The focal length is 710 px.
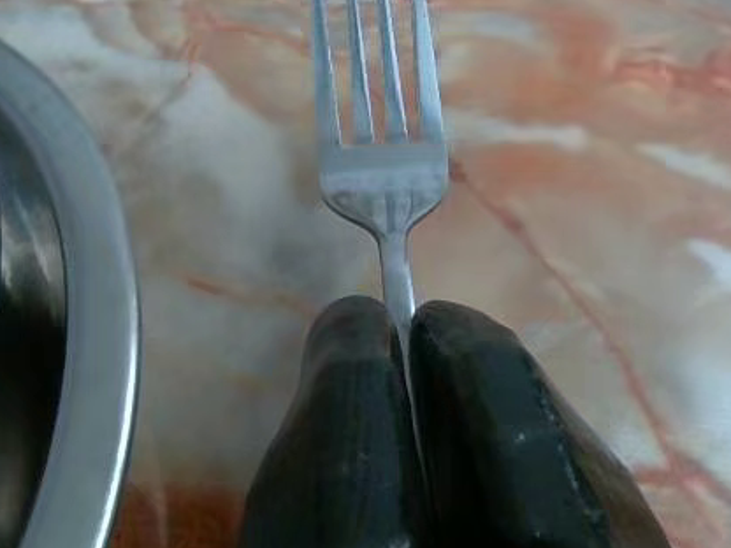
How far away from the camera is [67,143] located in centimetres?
9.0

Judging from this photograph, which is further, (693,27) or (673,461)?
(693,27)

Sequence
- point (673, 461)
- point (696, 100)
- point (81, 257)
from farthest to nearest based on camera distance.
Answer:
point (696, 100)
point (673, 461)
point (81, 257)

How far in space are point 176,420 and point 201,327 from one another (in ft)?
0.06

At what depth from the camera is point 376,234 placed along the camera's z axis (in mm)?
127

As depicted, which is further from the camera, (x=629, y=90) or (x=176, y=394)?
(x=629, y=90)

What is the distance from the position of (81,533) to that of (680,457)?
0.09 meters

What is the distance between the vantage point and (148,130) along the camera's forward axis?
0.468 ft

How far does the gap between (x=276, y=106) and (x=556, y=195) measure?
0.06 meters

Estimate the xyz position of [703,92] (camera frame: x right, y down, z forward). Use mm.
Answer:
(73, -39, 156)

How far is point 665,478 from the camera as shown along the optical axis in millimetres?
110

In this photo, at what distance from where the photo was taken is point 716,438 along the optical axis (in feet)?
0.37

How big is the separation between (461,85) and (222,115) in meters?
0.05

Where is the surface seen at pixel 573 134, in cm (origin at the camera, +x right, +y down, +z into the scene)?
(4.3, -2.8, 14.7)

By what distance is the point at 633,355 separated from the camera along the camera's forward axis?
12.1cm

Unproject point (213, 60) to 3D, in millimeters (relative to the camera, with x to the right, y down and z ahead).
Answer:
(-33, -46, 153)

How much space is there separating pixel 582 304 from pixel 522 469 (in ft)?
0.23

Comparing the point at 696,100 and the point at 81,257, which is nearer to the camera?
the point at 81,257

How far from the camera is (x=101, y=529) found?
0.07m

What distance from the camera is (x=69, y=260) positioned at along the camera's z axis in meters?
0.08

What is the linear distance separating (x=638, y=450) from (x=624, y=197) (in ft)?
0.17

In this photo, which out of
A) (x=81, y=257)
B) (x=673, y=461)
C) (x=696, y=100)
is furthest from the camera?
(x=696, y=100)

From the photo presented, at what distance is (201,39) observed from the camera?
159mm
